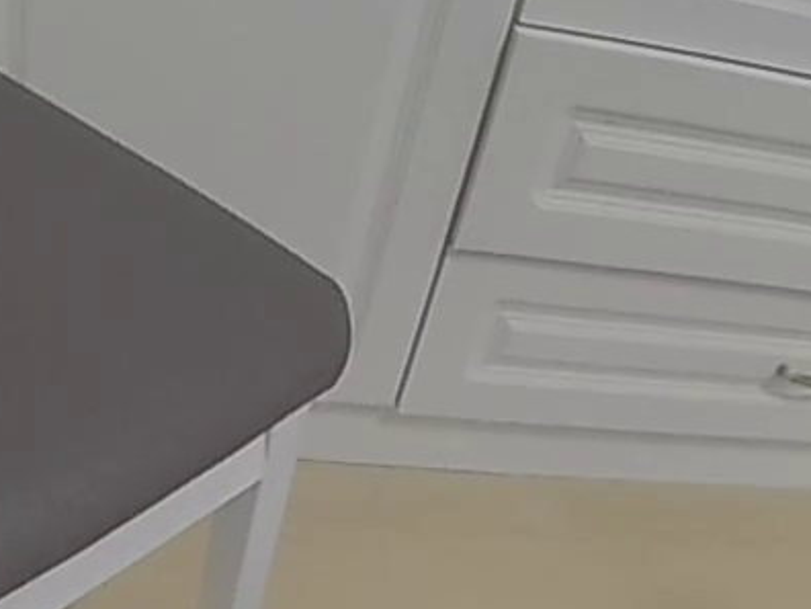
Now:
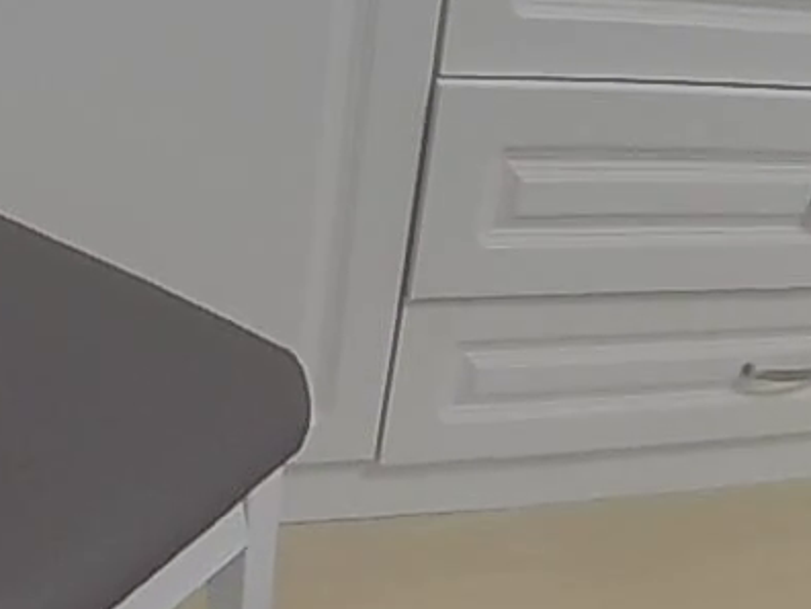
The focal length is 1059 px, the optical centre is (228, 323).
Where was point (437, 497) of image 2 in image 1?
[449, 453]
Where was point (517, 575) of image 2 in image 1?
[519, 543]
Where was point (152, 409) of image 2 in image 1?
[185, 324]
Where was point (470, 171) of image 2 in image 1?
[534, 125]
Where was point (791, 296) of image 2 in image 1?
out of view
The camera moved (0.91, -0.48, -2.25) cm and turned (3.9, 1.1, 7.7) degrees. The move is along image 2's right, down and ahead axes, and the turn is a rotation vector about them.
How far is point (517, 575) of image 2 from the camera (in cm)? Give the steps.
In image 1: (519, 543)
Lens distortion: too large to triangulate
Depth by eye ≈ 94.3 cm
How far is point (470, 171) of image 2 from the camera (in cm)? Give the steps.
In image 1: (534, 125)
Lens distortion: too large to triangulate
Depth by eye ≈ 77.3 cm
